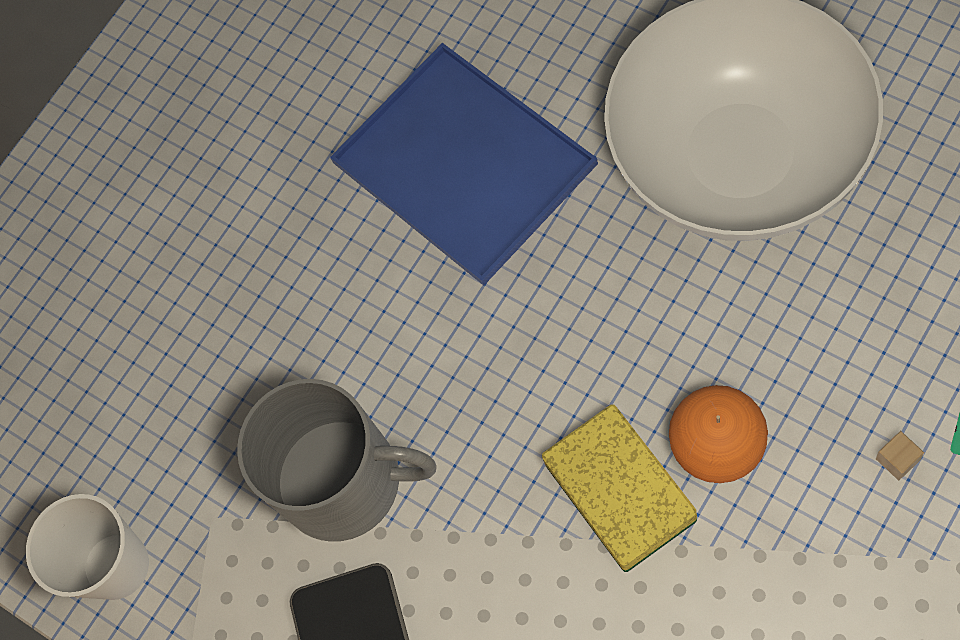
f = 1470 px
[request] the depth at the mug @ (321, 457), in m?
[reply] 1.081 m
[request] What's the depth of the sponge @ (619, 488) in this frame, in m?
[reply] 1.015 m
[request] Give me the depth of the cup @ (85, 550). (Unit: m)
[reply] 1.076 m
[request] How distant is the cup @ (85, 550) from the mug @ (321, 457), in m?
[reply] 0.186 m
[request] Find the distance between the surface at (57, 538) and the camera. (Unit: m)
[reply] 1.043 m
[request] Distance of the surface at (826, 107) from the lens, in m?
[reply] 1.104 m
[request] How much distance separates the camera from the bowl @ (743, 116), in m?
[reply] 1.127 m
